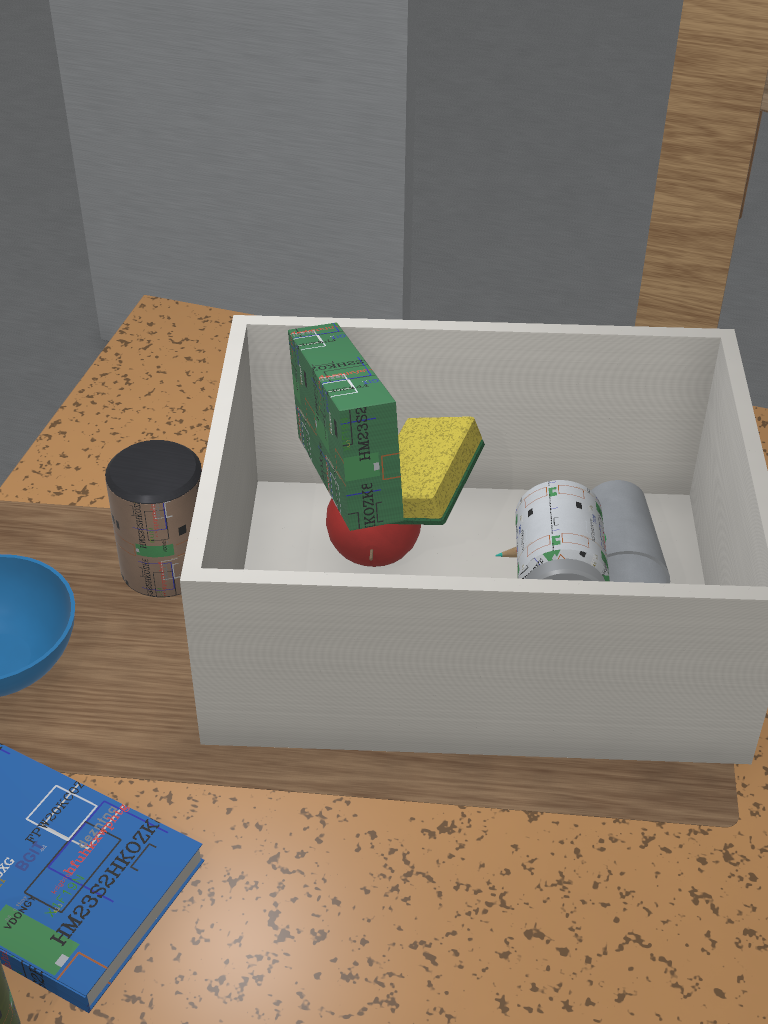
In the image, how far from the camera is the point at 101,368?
1394 millimetres

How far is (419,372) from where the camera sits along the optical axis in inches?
46.55

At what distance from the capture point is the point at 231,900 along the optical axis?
965 mm

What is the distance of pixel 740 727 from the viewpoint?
3.356ft

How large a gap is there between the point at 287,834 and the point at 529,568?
0.249m

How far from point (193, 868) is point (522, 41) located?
9.547 feet

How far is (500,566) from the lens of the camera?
1194 millimetres

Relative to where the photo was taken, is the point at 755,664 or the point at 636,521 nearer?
the point at 755,664

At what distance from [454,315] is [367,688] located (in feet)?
5.652

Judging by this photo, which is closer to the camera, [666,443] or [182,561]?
[182,561]

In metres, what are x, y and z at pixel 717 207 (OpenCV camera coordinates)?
(0.515, -0.470, 2.243)

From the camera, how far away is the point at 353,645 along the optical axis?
0.981 m

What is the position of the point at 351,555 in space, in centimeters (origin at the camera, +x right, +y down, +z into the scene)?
(-2.6, 3.5, 116.1)

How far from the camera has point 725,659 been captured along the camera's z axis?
976mm

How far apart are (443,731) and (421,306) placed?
5.661 ft

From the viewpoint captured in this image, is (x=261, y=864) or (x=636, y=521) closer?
(x=261, y=864)

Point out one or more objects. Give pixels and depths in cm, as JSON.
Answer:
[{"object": "jar", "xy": [561, 533], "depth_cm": 101.4}, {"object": "sponge", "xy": [436, 465], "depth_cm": 110.7}]

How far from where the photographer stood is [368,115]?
2.140 m
